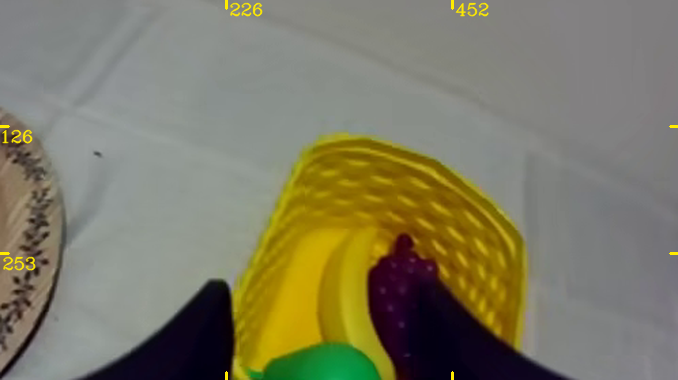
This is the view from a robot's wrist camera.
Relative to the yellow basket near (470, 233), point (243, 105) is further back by 93 millimetres.
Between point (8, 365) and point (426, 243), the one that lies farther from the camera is point (426, 243).
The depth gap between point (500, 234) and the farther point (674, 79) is 149 millimetres.
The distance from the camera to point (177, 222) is 406 millimetres.
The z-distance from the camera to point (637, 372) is 460 millimetres.
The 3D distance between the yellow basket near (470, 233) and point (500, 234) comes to 26 millimetres.
